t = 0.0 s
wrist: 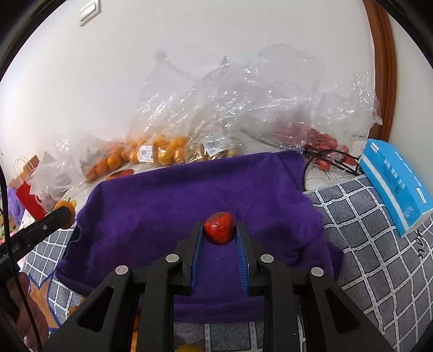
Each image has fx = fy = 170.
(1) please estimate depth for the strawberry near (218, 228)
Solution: 10.7 cm
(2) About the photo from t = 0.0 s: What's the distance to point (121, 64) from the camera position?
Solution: 28.5 cm
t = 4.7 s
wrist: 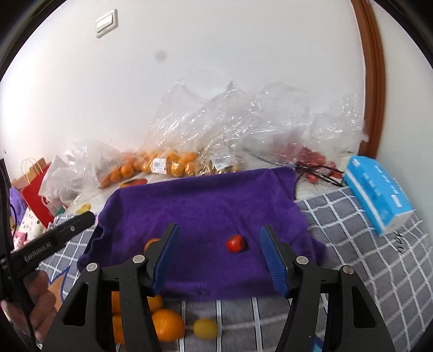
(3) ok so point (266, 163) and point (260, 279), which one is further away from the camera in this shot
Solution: point (266, 163)
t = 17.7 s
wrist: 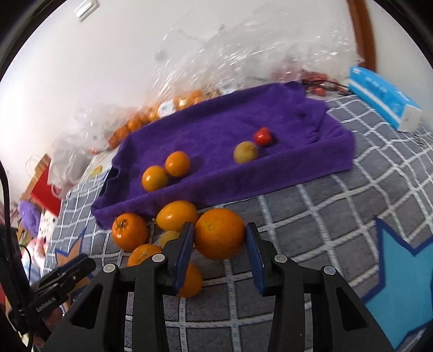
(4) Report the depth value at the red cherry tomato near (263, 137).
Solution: 19.0 cm
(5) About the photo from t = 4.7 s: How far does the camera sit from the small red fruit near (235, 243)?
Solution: 20.3 cm
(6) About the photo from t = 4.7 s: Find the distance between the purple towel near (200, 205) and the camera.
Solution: 29.7 cm
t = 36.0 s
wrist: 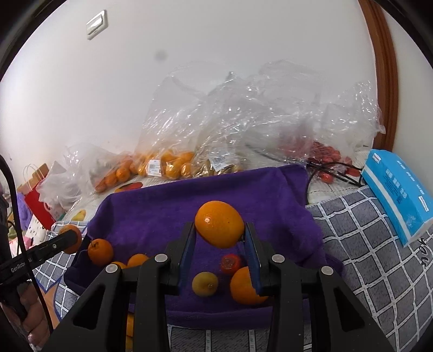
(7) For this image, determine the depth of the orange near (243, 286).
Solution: 12.7 cm
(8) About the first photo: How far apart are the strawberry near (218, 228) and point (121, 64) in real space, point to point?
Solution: 45.0 cm
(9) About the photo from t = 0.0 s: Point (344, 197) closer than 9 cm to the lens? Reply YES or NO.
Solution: NO
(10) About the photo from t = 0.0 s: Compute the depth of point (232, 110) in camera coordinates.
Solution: 26.0 cm
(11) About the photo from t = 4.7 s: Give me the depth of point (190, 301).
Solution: 16.4 cm
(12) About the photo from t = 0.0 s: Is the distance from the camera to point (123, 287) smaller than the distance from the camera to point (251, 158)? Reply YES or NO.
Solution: YES
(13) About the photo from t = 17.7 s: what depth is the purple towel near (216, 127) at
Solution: 26.7 cm
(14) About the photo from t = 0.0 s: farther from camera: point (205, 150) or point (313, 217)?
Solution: point (205, 150)
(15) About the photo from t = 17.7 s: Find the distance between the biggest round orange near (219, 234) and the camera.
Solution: 9.7 cm
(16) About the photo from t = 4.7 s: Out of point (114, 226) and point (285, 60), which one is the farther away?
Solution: point (285, 60)
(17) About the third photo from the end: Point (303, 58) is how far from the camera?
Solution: 30.3 cm
